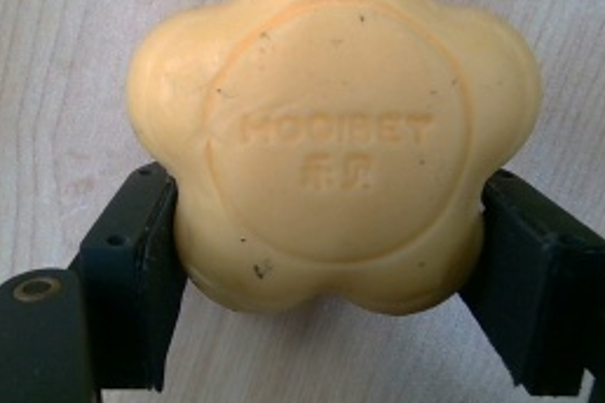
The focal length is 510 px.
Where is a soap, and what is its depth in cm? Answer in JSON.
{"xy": [334, 94], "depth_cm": 6.3}
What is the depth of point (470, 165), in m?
0.066
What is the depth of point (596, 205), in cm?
10.9
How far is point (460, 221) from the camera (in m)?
0.069
